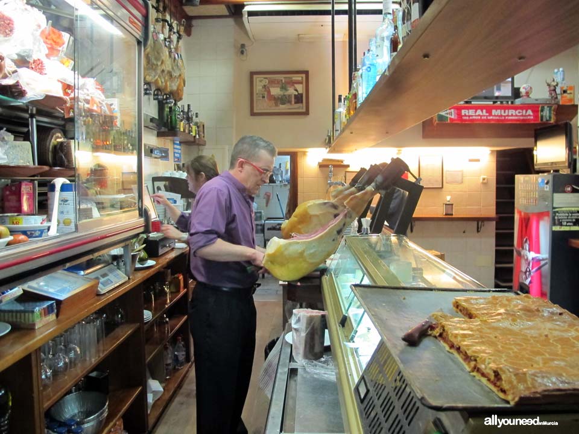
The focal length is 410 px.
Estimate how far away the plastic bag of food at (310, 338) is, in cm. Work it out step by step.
Edge pixels: (308, 309), (308, 360)
Physical span ~ 20.3 cm
Apparent span = 360 - 309 = 51 px
Depth = focal length * physical span / apparent span = 410 * 20.3 / 51 = 163.2 cm
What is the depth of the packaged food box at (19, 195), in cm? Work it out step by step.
Edge pixels: (1, 198), (35, 198)
Physical span ~ 15.0 cm
Apparent span = 35 - 1 = 34 px
Depth = focal length * physical span / apparent span = 410 * 15.0 / 34 = 180.9 cm
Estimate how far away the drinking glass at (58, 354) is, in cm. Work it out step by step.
Edge pixels: (53, 340), (62, 373)
Physical span ~ 16.2 cm
Apparent span = sqrt((62 - 53)**2 + (373 - 340)**2) = 34 px
Depth = focal length * physical span / apparent span = 410 * 16.2 / 34 = 195.4 cm
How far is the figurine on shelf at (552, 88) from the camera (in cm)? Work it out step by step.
Edge pixels: (551, 78), (556, 103)
Physical span ~ 35.7 cm
Apparent span = sqrt((556 - 551)**2 + (103 - 78)**2) = 25 px
Depth = focal length * physical span / apparent span = 410 * 35.7 / 25 = 585.5 cm
